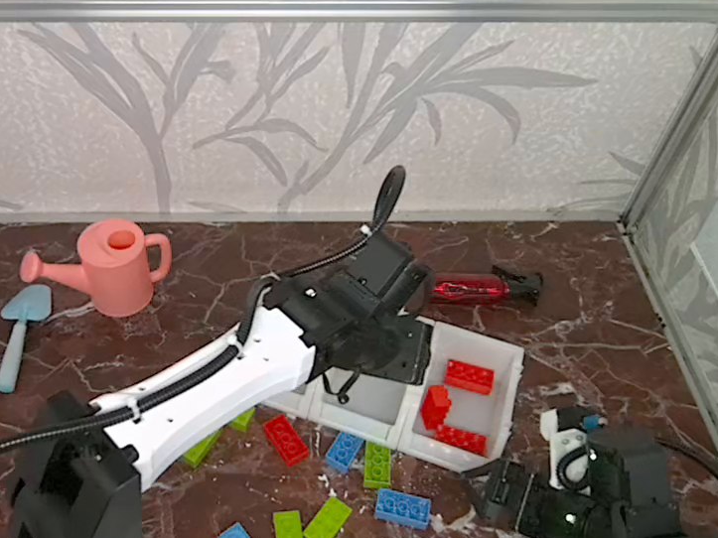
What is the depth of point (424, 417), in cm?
97.7
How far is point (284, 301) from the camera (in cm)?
61.5
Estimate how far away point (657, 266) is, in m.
1.221
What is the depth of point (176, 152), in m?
1.170
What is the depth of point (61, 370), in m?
1.044
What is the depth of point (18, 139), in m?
1.146
